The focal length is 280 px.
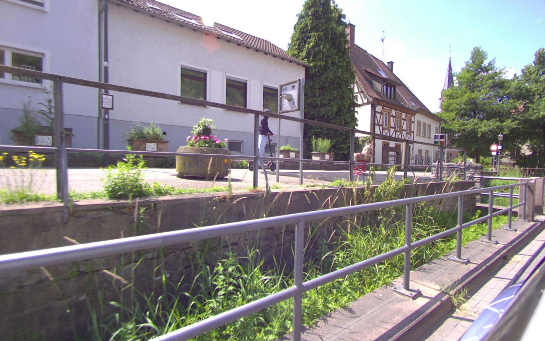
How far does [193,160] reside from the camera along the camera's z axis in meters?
4.78

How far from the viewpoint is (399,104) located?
25.0 m

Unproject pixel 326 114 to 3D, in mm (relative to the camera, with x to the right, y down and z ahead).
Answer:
(3836, -3373, 18633)

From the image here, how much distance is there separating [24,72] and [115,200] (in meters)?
1.12

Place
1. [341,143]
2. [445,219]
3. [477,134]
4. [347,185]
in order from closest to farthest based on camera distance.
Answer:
[347,185] → [445,219] → [341,143] → [477,134]

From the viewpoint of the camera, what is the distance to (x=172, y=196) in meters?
2.74

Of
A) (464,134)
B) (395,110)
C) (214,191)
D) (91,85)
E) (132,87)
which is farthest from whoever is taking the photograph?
(464,134)

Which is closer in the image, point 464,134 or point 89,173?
point 89,173

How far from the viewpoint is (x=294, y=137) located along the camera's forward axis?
18.4 m

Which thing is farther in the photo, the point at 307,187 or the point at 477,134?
the point at 477,134

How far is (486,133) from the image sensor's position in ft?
109

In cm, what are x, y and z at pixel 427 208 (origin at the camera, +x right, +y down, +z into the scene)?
(326, 81, 581)

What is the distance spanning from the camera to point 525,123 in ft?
104

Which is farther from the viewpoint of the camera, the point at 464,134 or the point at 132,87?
the point at 464,134

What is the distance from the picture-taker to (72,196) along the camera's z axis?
2.23 m

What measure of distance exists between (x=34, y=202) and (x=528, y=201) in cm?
1004

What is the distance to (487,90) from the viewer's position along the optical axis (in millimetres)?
32698

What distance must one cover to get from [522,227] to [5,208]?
8.88 meters

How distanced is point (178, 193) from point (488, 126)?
37720 mm

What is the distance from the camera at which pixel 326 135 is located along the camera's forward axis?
19155 mm

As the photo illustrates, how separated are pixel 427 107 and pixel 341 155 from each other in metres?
22.0

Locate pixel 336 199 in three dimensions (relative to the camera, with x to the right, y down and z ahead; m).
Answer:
(1.06, 0.48, 4.39)

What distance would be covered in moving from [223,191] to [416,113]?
29.6m
